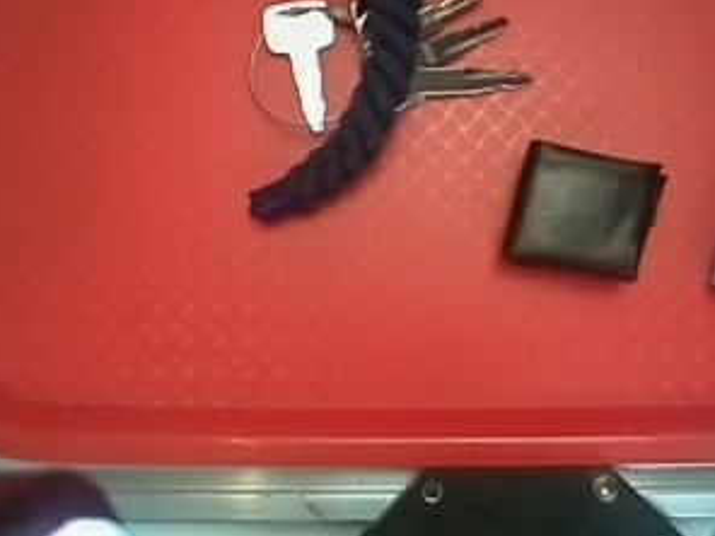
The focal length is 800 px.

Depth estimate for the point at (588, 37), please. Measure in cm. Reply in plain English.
The point at (588, 37) sits about 29.1 centimeters away.
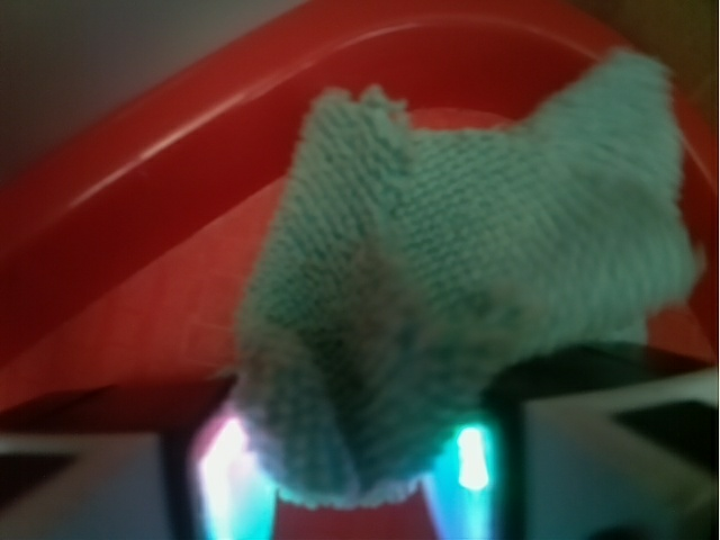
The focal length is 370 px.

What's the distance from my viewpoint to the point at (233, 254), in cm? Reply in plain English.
About 6.5 centimeters.
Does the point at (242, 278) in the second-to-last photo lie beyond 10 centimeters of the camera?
yes
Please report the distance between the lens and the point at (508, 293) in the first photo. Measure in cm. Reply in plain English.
I'd estimate 28.9 centimeters.
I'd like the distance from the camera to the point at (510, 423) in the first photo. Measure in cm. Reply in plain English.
Roughly 28.0 centimeters.
